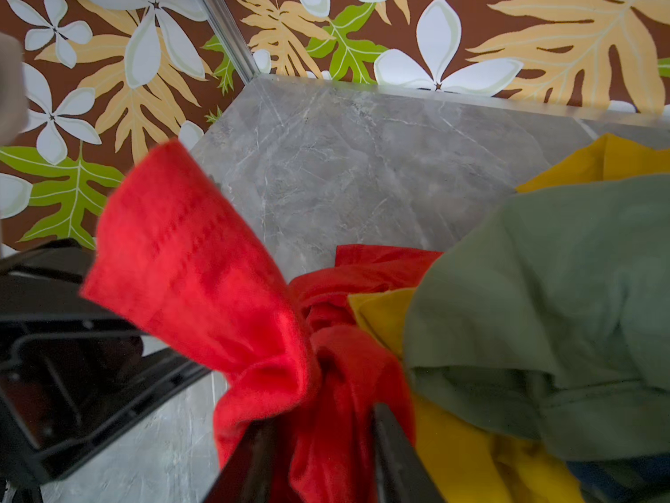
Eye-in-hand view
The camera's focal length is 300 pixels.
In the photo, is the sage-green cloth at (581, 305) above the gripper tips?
Yes.
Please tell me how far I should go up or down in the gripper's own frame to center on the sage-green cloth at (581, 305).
I'd say 0.2 cm up.
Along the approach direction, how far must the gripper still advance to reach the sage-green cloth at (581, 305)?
Around 5.2 cm to go.
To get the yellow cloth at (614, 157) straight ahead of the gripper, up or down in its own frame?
It's up.
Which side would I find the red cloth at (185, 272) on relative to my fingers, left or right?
From what I can see, left.
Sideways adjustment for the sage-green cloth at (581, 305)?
12.6 cm to the right, roughly.
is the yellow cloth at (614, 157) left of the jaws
No.
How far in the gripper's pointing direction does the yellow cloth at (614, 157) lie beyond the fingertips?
23.2 cm from the fingertips.
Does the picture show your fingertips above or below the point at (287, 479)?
In the picture, the fingertips are above the point at (287, 479).
